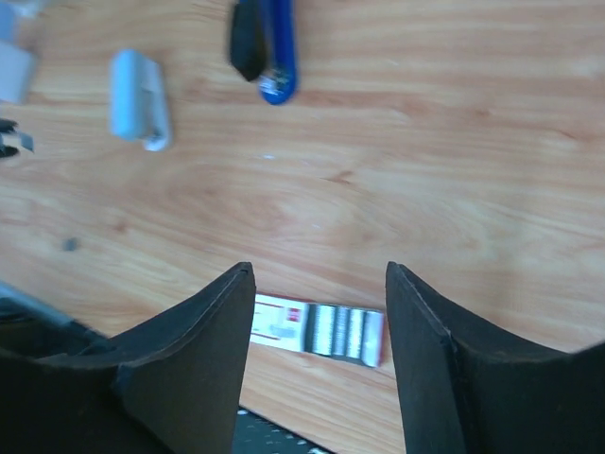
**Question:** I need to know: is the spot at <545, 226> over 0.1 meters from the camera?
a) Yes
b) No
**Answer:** a

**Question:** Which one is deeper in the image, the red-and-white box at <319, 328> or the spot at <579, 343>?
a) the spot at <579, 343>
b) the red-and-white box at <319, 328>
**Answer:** b

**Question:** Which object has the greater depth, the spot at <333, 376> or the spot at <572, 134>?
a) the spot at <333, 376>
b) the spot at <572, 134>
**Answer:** a

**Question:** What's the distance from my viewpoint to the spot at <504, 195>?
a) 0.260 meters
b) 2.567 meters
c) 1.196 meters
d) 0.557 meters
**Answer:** a

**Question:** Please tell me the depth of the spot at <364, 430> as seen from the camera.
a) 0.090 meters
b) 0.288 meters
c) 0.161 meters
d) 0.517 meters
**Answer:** b

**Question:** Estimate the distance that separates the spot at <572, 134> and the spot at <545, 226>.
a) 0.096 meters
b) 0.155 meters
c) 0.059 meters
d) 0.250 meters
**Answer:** c

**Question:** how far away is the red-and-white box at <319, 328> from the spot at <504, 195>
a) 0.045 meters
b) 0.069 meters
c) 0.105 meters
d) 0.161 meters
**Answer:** d

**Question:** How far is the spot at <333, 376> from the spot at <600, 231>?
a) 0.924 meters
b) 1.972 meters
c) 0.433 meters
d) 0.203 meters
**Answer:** d

